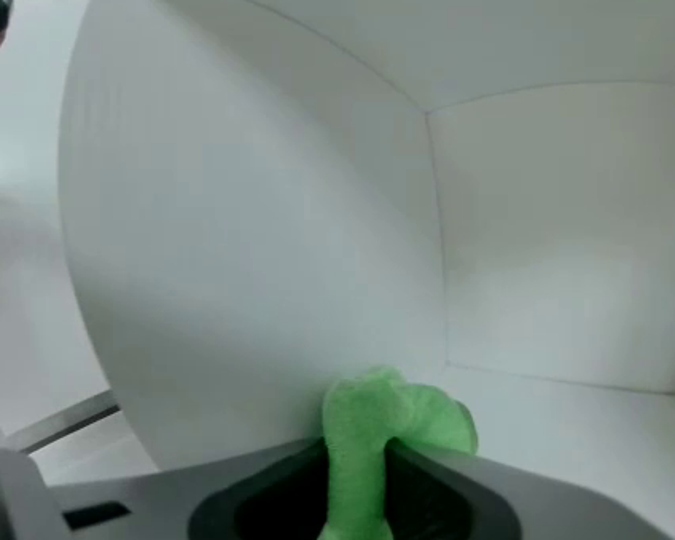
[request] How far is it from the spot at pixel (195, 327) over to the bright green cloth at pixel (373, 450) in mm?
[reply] 85 mm
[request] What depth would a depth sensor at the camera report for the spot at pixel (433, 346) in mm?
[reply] The depth is 204 mm.
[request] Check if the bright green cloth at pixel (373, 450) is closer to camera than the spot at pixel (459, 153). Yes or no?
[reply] yes
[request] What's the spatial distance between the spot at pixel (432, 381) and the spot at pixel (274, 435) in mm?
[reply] Close to 169 mm.
